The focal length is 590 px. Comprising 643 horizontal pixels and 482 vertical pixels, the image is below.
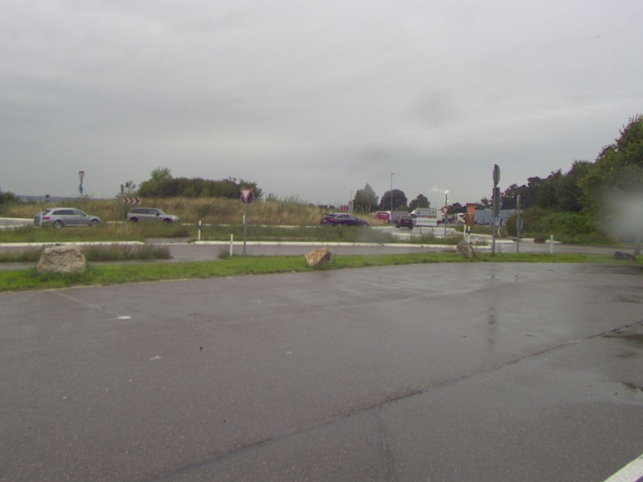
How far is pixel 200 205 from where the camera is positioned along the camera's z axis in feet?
172

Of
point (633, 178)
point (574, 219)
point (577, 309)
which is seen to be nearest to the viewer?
point (577, 309)

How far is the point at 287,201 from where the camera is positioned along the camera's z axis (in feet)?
193

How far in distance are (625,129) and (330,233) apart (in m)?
19.2

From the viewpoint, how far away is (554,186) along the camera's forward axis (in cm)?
6321

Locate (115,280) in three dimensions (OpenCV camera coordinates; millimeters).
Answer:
(-3718, 687, 10219)

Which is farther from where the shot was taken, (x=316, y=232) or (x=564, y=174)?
(x=564, y=174)

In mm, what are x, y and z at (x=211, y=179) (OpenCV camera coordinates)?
(-13310, -7163, 69247)

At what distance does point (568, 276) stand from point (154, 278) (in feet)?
29.7

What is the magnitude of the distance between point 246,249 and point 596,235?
97.7ft

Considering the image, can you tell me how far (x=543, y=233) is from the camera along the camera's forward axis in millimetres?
49197

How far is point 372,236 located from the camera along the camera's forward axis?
120 ft

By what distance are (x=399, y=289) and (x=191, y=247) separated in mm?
21402

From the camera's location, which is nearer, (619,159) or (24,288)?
(24,288)

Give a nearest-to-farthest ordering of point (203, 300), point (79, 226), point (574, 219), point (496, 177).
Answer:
point (203, 300) → point (496, 177) → point (79, 226) → point (574, 219)

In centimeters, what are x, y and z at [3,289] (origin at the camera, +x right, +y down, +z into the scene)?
(-501, 74, 877)

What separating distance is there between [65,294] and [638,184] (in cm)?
2249

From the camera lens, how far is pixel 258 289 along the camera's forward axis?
32.7 feet

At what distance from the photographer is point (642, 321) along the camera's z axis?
8.66 meters

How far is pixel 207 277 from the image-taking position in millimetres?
10967

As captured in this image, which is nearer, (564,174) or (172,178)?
(564,174)

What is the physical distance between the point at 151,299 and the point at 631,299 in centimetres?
801

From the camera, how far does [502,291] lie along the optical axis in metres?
10.9
